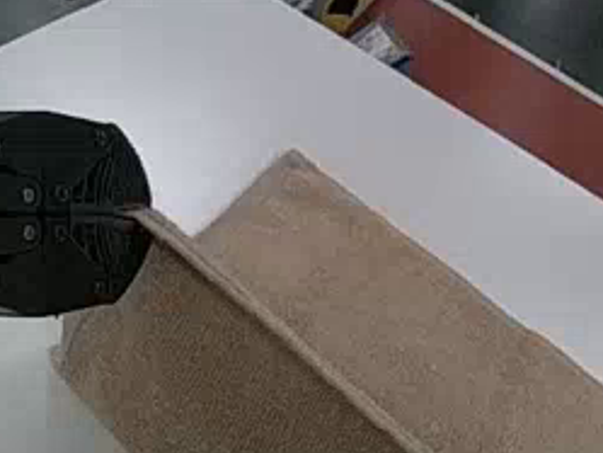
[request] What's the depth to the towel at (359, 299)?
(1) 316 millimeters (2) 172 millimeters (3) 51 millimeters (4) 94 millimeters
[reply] 1
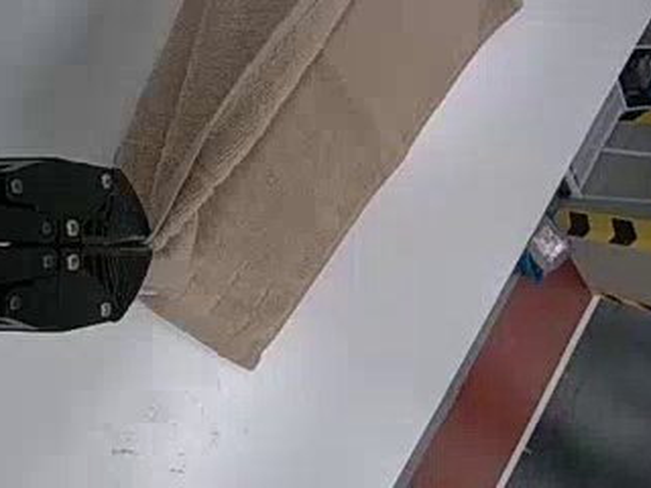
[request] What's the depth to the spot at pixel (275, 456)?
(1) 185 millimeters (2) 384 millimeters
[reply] 2
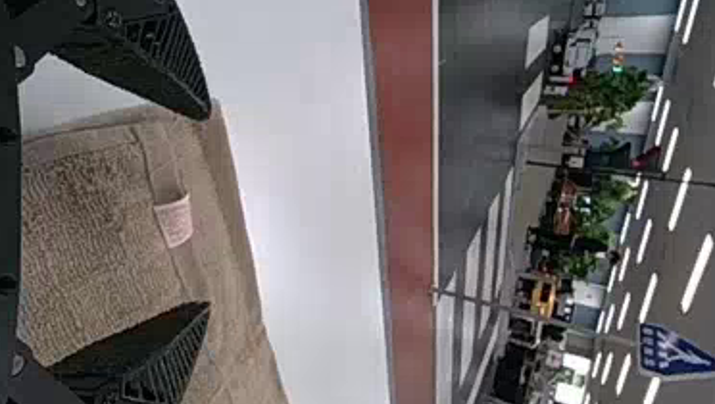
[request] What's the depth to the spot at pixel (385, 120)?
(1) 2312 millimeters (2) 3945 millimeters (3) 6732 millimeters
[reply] 1
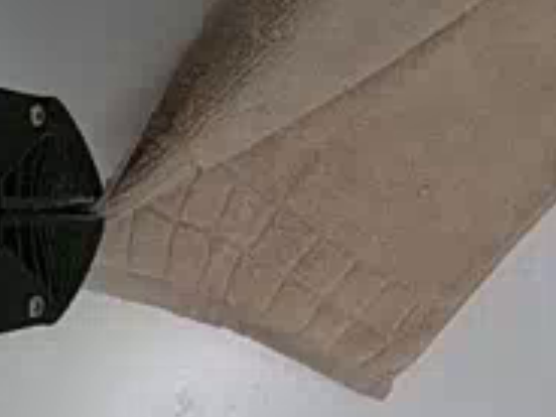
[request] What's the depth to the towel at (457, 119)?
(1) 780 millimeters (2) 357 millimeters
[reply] 2
